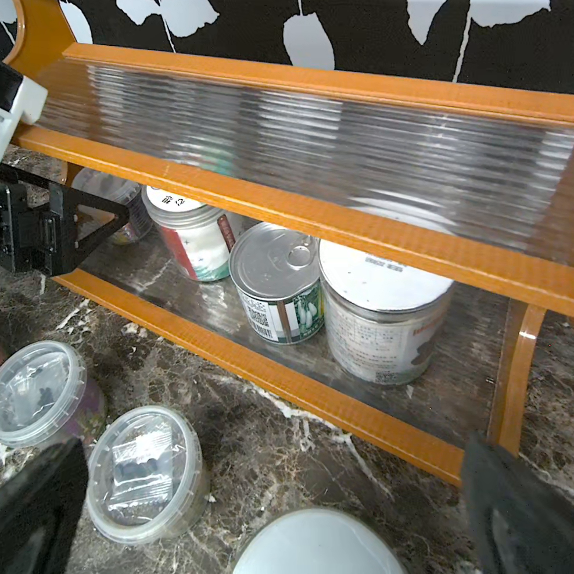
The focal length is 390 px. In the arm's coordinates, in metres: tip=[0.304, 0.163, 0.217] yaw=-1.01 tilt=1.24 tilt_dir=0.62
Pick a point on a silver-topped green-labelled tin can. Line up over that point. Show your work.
Silver-topped green-labelled tin can: at (275, 255)
Where the gripper would land: (308, 539)
Gap right in the picture ≈ -0.017 m
Gap up in the picture ≈ 0.171 m
Picture right, in the arm's axes = (cos(yaw), sin(yaw)) = (cos(-1.01), sin(-1.01)) = (0.532, -0.847)
Picture up, in the arm's axes = (-sin(yaw), cos(yaw)) = (0.847, 0.532)
Move = gap right * picture right + gap up * picture up = -0.017 * (0.532, -0.847) + 0.171 * (0.847, 0.532) = (0.136, 0.105) m
Target = tip + move = (0.304, 0.163) + (0.136, 0.105) = (0.440, 0.268) m
Length of the move = sqrt(0.136^2 + 0.105^2) = 0.172 m
Lined up before moving (within 0.02 m)? 0.172 >= 0.02, so no
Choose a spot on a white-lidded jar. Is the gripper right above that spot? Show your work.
White-lidded jar: at (198, 229)
Where the gripper would land: (308, 539)
Gap right in the picture ≈ -0.081 m
Gap up in the picture ≈ 0.201 m
Picture right, in the arm's axes = (cos(yaw), sin(yaw)) = (cos(-1.01), sin(-1.01)) = (0.532, -0.847)
Picture up, in the arm's axes = (-sin(yaw), cos(yaw)) = (0.847, 0.532)
Move = gap right * picture right + gap up * picture up = -0.081 * (0.532, -0.847) + 0.201 * (0.847, 0.532) = (0.127, 0.176) m
Target = tip + move = (0.304, 0.163) + (0.127, 0.176) = (0.431, 0.339) m
Length of the move = sqrt(0.127^2 + 0.176^2) = 0.217 m
Lined up (within 0.02 m)? 0.217 >= 0.02, so no
